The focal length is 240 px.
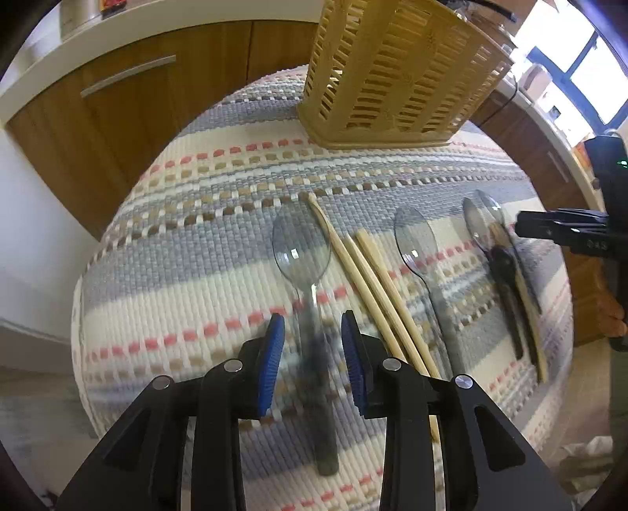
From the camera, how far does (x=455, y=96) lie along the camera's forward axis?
0.151 metres

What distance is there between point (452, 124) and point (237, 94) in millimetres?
226

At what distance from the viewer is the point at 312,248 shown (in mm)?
150

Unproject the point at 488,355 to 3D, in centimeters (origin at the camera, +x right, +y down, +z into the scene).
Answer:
(14.5, 7.9, 15.2)

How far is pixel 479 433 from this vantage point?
0.129 feet

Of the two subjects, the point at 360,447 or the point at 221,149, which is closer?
the point at 360,447

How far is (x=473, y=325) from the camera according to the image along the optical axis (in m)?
0.158

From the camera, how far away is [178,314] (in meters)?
0.118

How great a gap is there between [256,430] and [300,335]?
0.061 meters

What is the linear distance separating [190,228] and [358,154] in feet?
0.476

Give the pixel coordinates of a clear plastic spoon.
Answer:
(302, 251)

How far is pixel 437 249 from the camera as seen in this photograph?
0.569ft

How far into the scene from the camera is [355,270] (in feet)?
0.481

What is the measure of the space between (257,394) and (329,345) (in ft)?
0.235

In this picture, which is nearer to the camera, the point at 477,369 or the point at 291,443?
the point at 291,443

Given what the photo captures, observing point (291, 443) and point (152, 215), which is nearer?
point (291, 443)

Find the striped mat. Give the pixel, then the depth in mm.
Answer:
[204,274], 129 mm

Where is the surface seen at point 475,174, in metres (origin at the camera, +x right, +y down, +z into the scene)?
(0.196, -0.105, 0.231)

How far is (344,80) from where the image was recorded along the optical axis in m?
0.126
